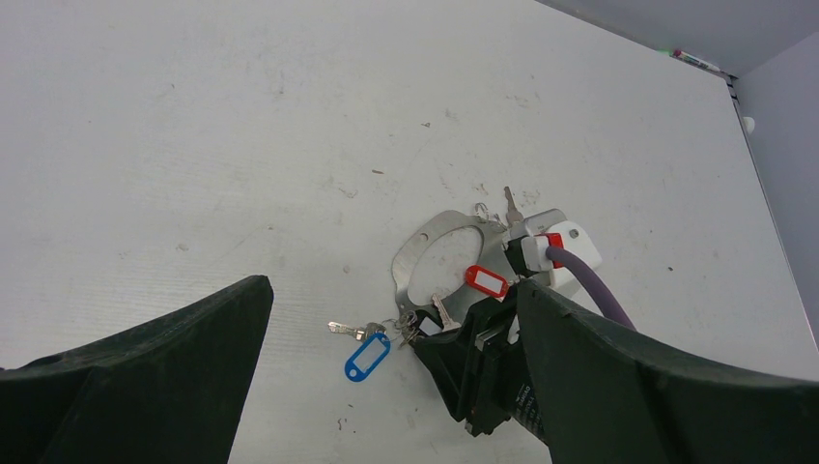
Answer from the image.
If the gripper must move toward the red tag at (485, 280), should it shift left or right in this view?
right
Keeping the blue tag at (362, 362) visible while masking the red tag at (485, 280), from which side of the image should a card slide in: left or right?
right
